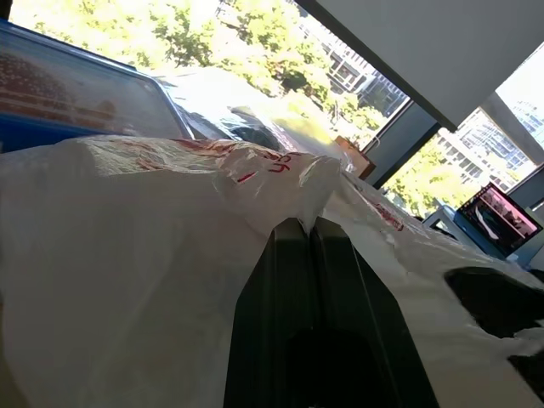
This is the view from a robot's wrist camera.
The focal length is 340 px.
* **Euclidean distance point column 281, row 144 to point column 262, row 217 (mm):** 518
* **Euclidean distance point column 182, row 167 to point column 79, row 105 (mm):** 215
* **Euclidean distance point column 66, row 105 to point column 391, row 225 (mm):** 281
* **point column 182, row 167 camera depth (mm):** 145
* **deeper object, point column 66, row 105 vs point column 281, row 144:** point column 281, row 144
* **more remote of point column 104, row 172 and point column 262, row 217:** point column 104, row 172
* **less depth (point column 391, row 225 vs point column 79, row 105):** point column 391, row 225
